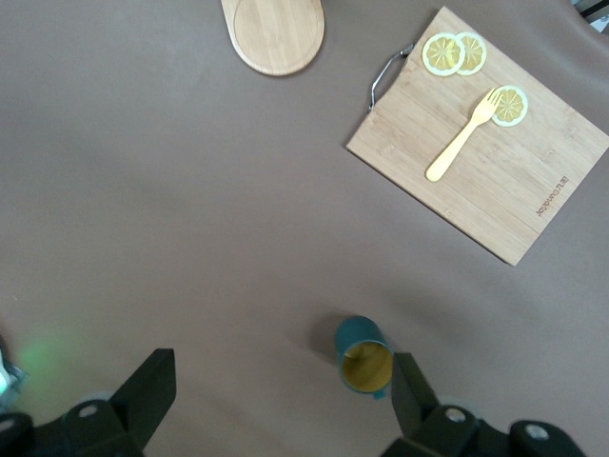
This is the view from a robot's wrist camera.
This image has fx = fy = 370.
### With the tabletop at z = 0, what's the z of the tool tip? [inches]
16.6 inches.

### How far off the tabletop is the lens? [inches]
22.6 inches.

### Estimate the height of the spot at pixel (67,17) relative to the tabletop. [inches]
0.0 inches.

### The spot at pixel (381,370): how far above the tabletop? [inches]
2.8 inches.

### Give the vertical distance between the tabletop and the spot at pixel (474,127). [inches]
0.7 inches.

